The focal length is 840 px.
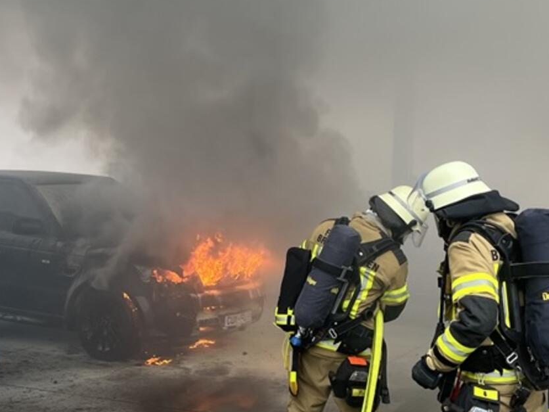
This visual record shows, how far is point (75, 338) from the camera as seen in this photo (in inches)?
338

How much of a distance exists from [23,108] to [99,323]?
3.45m

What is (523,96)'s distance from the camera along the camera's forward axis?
46.1ft

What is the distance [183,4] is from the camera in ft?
29.8

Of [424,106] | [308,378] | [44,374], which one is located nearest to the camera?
[308,378]

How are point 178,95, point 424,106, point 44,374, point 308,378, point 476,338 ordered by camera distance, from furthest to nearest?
1. point 424,106
2. point 178,95
3. point 44,374
4. point 308,378
5. point 476,338

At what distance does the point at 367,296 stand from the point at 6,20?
765cm

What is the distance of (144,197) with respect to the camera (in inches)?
340

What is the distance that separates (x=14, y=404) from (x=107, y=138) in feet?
13.3

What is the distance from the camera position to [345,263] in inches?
151

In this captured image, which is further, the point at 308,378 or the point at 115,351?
the point at 115,351

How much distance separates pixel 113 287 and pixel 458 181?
481cm

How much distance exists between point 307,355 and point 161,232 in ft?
13.3

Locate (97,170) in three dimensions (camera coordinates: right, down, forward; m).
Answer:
(-2.24, -0.45, 10.62)

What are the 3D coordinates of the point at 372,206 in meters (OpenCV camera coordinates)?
(0.48, 0.00, 4.12)

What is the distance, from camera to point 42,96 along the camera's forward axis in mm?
9550

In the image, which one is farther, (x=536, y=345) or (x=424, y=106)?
(x=424, y=106)

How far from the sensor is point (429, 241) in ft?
67.7

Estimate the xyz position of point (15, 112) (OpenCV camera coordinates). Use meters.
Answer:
(-4.58, -1.65, 14.79)

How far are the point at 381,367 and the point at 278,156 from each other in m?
5.54

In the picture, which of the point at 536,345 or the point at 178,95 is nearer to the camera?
the point at 536,345

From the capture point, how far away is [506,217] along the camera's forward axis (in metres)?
3.29

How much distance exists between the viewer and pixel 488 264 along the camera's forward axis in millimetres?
3060
